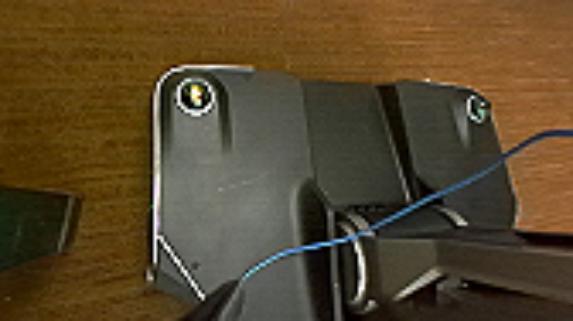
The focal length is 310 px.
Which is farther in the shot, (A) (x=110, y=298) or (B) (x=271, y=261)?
(A) (x=110, y=298)

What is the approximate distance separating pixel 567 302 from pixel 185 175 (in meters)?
0.397

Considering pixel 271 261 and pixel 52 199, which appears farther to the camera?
pixel 52 199

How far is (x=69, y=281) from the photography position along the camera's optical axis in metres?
0.608

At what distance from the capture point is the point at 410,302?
12.43 inches

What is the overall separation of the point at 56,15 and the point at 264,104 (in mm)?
555

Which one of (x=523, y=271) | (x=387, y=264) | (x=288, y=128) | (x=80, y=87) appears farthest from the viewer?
(x=80, y=87)

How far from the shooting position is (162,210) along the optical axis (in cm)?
40.2

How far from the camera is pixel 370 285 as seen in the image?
0.364 m

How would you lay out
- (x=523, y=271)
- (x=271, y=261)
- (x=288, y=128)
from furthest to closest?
(x=288, y=128), (x=271, y=261), (x=523, y=271)

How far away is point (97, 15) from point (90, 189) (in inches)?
15.45

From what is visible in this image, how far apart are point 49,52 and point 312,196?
64.7cm

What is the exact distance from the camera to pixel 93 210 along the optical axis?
634 millimetres

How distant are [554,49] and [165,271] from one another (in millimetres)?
1343

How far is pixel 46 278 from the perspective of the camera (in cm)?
59.3

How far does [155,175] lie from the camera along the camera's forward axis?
40.7 centimetres

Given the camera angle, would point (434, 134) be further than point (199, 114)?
Yes

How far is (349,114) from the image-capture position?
0.573 metres

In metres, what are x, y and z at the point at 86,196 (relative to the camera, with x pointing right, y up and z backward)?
(-0.407, -0.073, -0.632)

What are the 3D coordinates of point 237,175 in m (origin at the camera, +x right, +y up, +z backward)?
(-0.070, -0.022, -0.440)

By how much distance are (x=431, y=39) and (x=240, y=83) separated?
768 mm

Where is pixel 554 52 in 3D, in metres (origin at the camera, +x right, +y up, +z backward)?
(0.906, 0.364, -1.043)

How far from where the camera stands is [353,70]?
825mm
